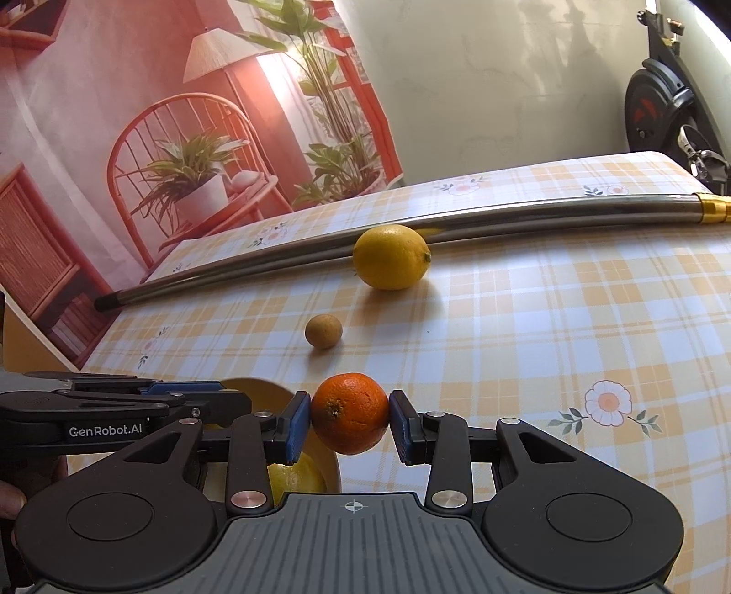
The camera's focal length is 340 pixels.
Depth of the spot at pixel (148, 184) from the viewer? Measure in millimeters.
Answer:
651 mm
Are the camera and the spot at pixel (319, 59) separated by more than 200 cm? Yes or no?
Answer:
no
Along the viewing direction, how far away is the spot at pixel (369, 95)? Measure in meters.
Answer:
0.981 m
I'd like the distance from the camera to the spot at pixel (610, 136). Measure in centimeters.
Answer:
92.6 cm
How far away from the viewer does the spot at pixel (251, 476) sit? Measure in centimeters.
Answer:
6.4 cm
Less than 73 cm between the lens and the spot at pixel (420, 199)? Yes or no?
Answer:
yes
